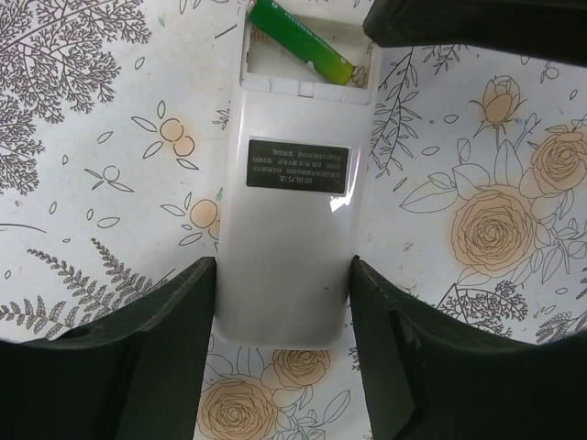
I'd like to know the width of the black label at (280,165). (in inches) Probably around 0.6 inches.
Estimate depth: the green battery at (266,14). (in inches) I'd say 4.8 inches.
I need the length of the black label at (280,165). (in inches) Roughly 1.4 inches.
